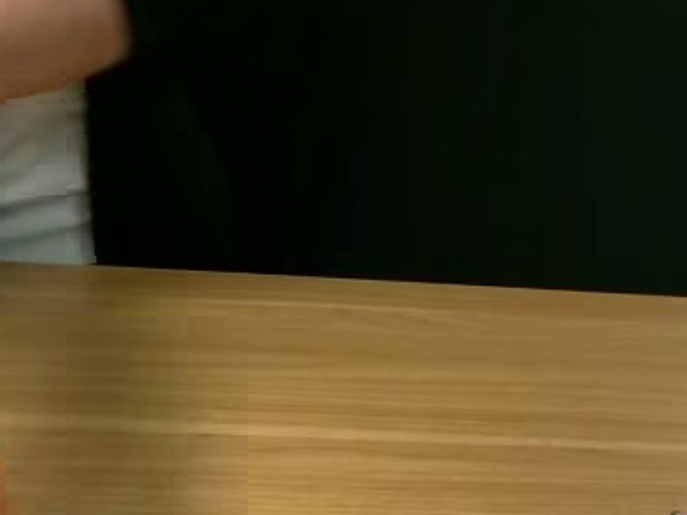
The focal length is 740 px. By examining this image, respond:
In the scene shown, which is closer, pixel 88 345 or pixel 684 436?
pixel 684 436

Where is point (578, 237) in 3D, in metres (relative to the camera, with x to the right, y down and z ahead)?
(0.272, -0.022, 0.878)

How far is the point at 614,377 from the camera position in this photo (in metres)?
0.521

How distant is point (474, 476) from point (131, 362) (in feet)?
0.765

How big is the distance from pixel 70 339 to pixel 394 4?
1.549 feet

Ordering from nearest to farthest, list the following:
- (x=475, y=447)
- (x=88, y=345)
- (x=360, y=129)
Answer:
(x=475, y=447) → (x=88, y=345) → (x=360, y=129)

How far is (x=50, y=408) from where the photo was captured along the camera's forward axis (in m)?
0.424

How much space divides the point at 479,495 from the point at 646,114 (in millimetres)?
592

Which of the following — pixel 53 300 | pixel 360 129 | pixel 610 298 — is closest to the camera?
pixel 53 300

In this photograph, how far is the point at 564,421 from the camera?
0.462 m

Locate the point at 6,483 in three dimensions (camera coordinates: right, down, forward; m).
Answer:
(-0.172, 0.116, 0.359)

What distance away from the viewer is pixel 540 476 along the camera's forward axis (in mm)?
407

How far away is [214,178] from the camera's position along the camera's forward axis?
2.250 ft

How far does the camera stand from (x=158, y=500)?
1.175 feet

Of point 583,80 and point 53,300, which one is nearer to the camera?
point 53,300

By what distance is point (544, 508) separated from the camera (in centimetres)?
38.3

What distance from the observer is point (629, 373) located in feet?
1.726

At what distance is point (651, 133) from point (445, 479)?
1.943 feet

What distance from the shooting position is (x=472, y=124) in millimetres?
814

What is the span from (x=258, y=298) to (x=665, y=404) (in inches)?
12.04

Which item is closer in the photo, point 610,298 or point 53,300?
point 53,300

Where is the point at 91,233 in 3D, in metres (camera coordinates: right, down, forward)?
(-0.235, -0.022, 0.673)

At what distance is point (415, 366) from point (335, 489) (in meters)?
0.148
